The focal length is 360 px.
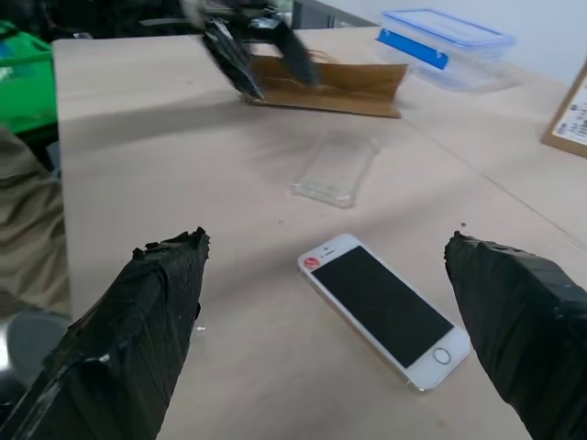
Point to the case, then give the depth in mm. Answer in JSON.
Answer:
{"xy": [337, 167], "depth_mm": 348}

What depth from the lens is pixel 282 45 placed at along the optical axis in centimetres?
30.8

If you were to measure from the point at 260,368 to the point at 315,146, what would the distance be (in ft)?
0.788

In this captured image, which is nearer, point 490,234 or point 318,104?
point 490,234

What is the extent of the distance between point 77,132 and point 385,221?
12.65 inches

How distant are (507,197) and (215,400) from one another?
30.6 centimetres

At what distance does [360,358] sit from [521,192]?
24.7cm

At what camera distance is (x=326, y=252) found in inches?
10.58

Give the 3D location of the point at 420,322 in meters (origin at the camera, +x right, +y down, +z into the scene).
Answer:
(0.083, 0.065, 0.229)

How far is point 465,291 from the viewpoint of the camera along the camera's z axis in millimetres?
90

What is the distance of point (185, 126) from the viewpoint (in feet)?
1.292

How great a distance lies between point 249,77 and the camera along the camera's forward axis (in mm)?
299

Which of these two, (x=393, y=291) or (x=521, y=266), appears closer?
(x=521, y=266)

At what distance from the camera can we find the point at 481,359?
8.2 centimetres

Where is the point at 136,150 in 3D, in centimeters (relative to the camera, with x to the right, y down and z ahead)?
(-14.9, -6.7, 35.4)

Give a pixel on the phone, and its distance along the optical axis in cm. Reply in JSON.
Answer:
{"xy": [381, 306], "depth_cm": 23.6}

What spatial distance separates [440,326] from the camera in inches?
8.95

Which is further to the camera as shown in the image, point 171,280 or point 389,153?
point 389,153

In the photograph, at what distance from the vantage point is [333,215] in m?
0.308
